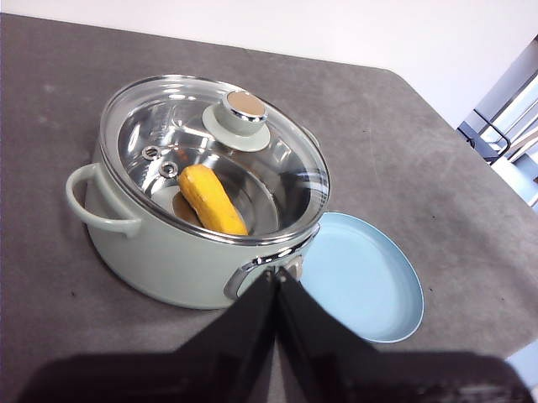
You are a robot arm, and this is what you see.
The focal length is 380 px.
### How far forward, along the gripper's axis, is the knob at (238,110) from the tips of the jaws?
24.0 cm

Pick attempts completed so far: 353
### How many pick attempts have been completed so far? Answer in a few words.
353 pick attempts

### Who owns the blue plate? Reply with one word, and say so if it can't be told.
Unknown

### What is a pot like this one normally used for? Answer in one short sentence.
It is normally used for cooking food on a stove.

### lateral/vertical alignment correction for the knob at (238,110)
left 3.4 cm / up 2.8 cm

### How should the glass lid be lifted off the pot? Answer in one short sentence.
Grip the knob on top and lift it gently straight off the pot.

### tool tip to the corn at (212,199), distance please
28.1 cm

